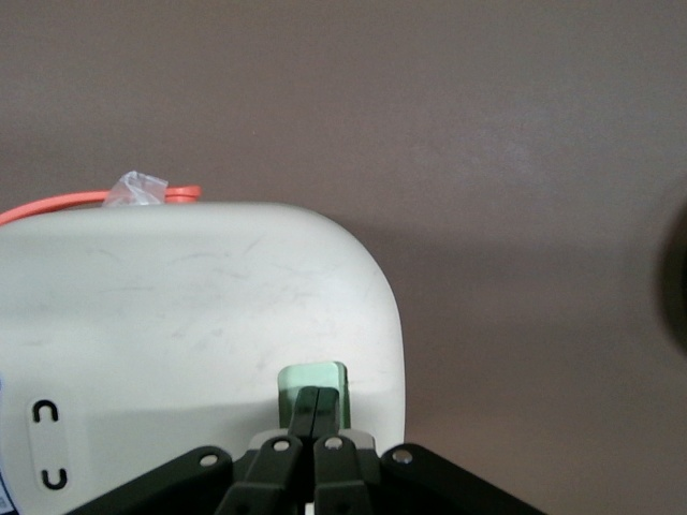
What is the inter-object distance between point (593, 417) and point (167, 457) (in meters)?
0.377

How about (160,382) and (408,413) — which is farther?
(408,413)

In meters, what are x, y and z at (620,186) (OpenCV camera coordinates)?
(0.233, -0.062, 0.350)

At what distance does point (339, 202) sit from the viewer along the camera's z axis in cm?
32.7

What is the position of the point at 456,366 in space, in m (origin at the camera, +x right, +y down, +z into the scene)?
(0.094, 0.094, 0.357)

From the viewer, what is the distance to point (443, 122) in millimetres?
327

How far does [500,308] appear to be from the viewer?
1.160 feet

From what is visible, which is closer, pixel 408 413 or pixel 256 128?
pixel 256 128

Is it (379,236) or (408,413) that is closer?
(379,236)

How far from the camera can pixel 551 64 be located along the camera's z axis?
33.0 centimetres

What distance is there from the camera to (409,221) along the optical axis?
0.335 m

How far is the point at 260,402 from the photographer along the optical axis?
15.1cm

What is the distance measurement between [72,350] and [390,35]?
295 mm

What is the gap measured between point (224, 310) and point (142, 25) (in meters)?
0.261

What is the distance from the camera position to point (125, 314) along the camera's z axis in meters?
0.141

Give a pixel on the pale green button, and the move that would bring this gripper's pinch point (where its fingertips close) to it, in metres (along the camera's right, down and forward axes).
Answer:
(311, 374), offset (-0.004, -0.010, -0.003)

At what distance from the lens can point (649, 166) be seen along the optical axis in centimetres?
35.1

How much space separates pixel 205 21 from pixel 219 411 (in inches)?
10.99
